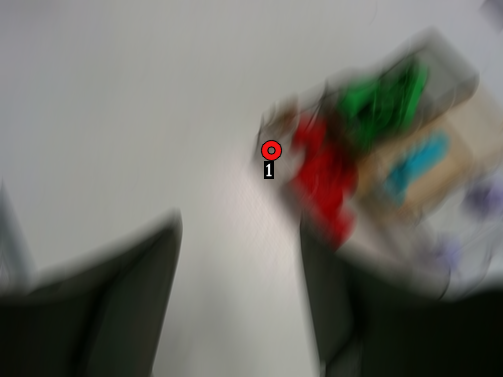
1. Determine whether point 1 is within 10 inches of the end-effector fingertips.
yes
